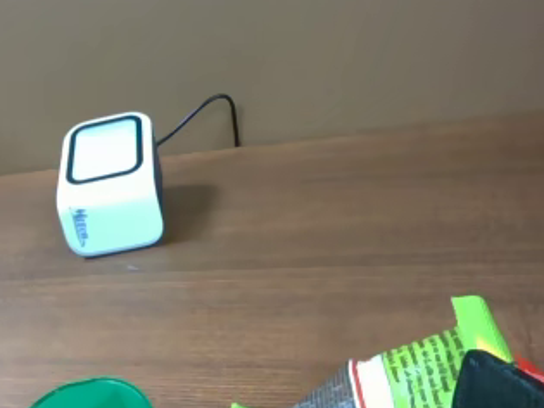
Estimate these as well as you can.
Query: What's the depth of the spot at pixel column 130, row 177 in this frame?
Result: 0.473 meters.
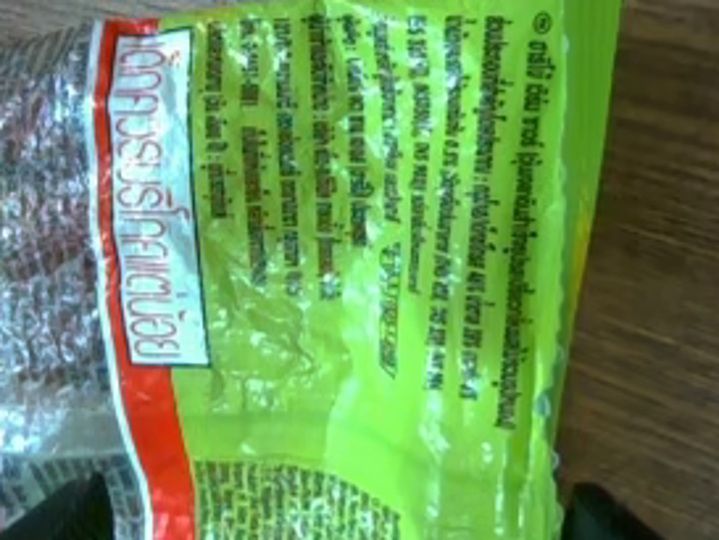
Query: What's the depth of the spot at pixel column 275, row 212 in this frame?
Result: 0.098 meters.
